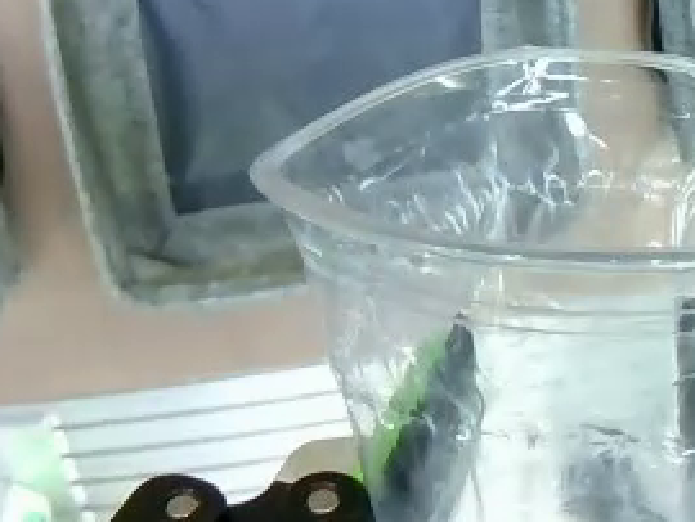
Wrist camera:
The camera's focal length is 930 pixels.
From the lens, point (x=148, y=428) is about 81.7 cm away.
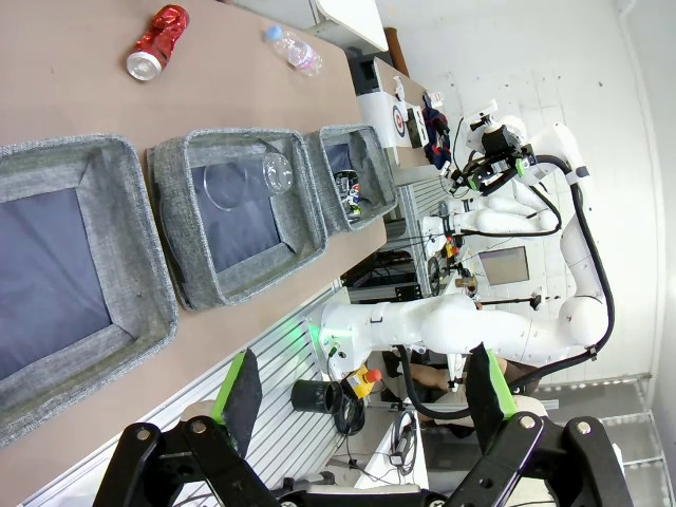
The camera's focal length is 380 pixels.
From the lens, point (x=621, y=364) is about 301.7 cm away.
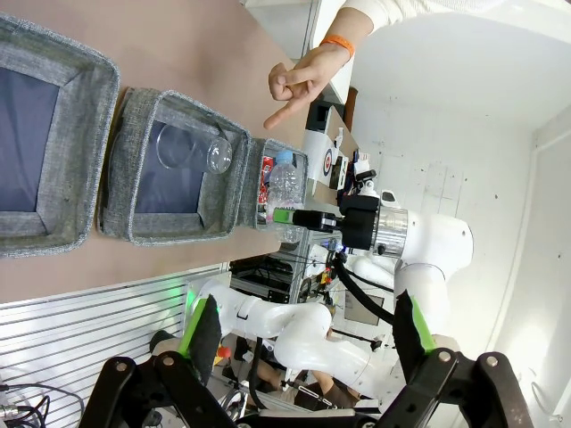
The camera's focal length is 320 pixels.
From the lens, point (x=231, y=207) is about 65.1 cm away.
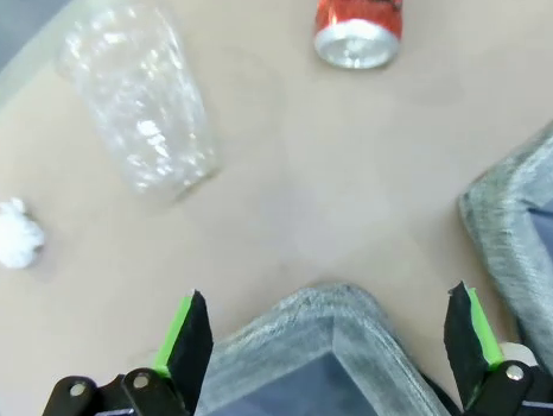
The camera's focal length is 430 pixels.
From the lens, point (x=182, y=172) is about 29.5 cm away.
